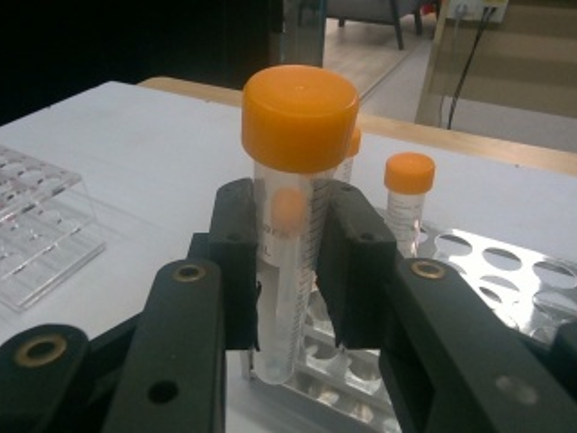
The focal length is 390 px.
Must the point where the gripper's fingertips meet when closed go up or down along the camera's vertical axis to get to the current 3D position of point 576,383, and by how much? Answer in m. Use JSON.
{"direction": "down", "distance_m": 0.018}

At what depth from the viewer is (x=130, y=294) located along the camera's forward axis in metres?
0.278

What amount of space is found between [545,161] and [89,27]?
1.048 m

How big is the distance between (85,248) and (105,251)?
0.017 meters

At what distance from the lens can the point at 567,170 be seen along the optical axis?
18.14 inches

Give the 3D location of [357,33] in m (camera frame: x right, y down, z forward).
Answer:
(0.651, -1.732, 3.759)

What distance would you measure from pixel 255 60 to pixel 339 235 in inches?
63.93

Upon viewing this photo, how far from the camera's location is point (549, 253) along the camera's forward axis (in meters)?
0.323

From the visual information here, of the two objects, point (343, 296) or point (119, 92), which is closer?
point (343, 296)

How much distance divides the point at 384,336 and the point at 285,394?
0.161 m

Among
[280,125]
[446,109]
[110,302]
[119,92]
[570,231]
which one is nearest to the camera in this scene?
[280,125]

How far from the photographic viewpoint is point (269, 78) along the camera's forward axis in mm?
72

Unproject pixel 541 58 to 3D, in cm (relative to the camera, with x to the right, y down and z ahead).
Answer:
(81.0, -50.7, 131.8)

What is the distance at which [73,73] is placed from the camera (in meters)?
0.964

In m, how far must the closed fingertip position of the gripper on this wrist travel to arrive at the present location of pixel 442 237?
0.139

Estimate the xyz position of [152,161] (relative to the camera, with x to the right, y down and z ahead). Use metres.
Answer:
(-0.152, -0.061, 0.428)

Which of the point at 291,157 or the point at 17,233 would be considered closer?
the point at 291,157

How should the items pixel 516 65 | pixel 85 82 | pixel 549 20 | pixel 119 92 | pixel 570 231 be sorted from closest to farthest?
pixel 570 231 → pixel 119 92 → pixel 85 82 → pixel 549 20 → pixel 516 65

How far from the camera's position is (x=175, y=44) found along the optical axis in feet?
4.188

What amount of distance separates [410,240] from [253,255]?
0.482ft

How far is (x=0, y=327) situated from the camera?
25.1 centimetres

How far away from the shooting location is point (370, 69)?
2904 mm

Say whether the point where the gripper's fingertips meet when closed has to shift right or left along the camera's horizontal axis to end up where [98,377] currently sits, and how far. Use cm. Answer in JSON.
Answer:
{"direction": "left", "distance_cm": 3.2}

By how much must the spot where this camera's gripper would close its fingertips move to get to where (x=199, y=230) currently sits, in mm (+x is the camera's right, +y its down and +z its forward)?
(-78, 5, 225)

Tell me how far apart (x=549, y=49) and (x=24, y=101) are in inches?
59.74

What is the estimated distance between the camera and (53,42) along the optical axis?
894 millimetres

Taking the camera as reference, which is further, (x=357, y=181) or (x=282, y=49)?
(x=282, y=49)
